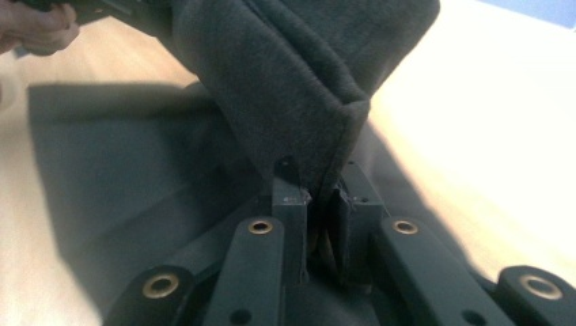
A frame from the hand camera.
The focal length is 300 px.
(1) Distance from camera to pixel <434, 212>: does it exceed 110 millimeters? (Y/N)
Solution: Y
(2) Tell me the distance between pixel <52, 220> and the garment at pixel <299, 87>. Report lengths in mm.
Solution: approx. 208 millimeters
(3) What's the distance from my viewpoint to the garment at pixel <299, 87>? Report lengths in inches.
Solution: approx. 3.5 inches
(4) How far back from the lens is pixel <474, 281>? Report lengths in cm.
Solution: approx. 5.3 centimeters
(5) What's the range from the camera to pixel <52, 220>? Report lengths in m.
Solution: approx. 0.200 meters
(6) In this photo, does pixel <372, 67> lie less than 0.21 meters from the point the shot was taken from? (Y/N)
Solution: Y
